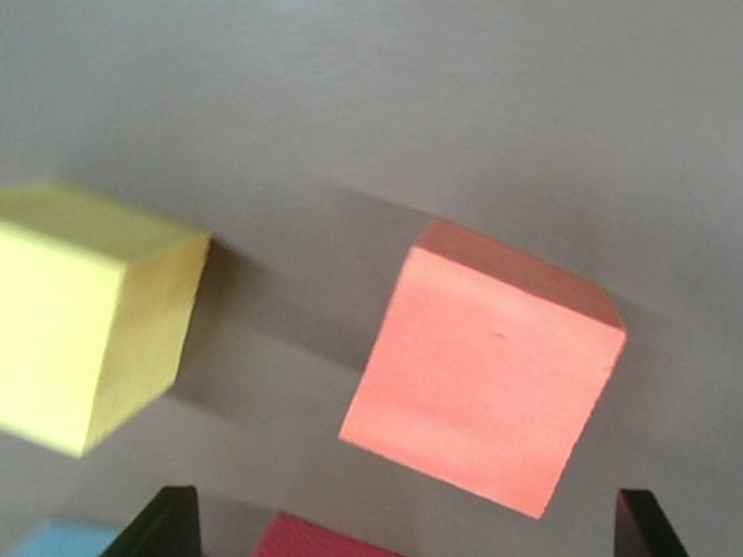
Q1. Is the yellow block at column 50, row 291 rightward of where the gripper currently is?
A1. no

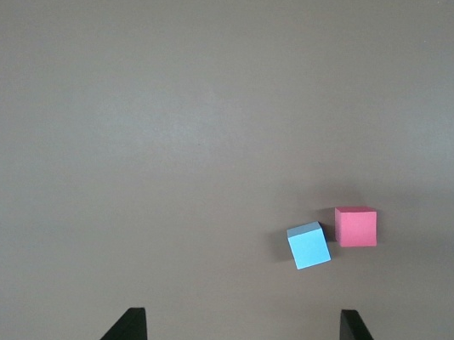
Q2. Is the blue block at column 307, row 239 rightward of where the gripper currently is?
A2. yes

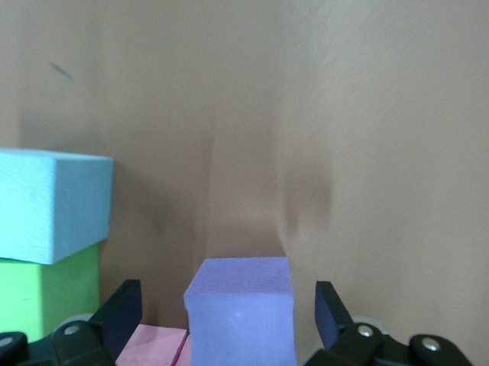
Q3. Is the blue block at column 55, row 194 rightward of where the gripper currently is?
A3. no

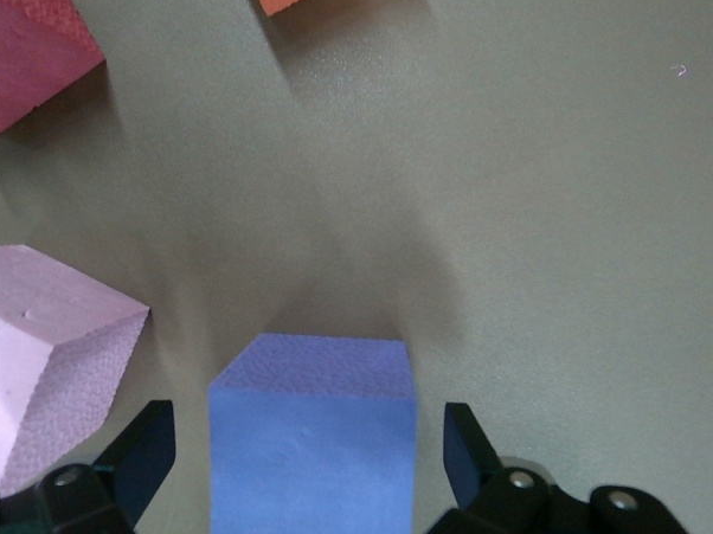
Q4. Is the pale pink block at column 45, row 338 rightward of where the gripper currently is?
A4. no

